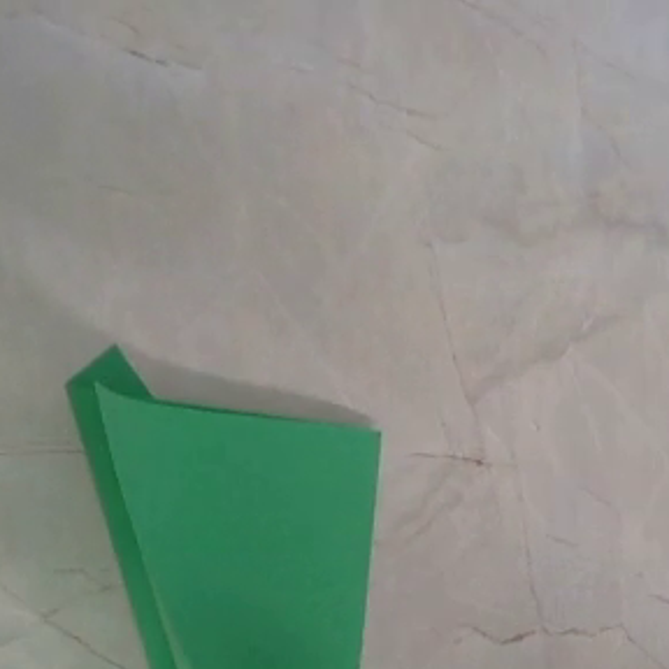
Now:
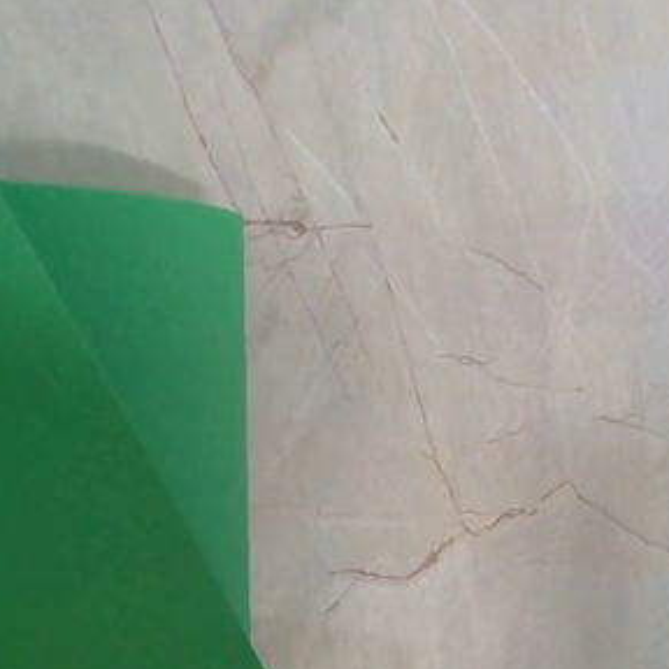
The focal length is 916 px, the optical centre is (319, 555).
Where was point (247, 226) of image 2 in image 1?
[455, 459]
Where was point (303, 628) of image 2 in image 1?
[440, 644]
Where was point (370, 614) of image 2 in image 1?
[477, 652]
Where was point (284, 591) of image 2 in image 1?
[435, 623]
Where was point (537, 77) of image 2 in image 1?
[636, 404]
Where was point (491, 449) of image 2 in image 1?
[569, 591]
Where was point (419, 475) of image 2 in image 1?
[520, 591]
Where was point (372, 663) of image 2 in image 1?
out of view
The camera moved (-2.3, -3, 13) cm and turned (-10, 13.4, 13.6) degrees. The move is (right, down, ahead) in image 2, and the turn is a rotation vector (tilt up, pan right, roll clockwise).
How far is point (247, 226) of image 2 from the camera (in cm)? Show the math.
Same point in image 1: (455, 459)
Lens distortion: small
Corrected for the turn = (455, 459) rotated by (10, -13.4, -13.6) degrees = (195, 289)
Disparity in y = 289 - 226 = 63 px
Pixels from centre = 289 - 555 = -266 px
Depth = (focal length · move down - pixels from centre · move ahead) / disparity = (916 · (-3) - (-266) · 13) / 63 = (-2748 - (-3458)) / 63 = 710 / 63 = 11.3 cm
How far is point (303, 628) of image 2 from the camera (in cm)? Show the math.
Same point in image 1: (440, 644)
Lens distortion: small
Corrected for the turn = (440, 644) rotated by (10, -13.4, -13.6) degrees = (225, 479)
Disparity in y = 479 - 628 = -149 px
Pixels from centre = 479 - 555 = -76 px
Depth = (focal length · move down - pixels from centre · move ahead) / disparity = (916 · (-3) - (-76) · 13) / (-149) = (-2748 - (-988)) / (-149) = -1760 / (-149) = 11.8 cm
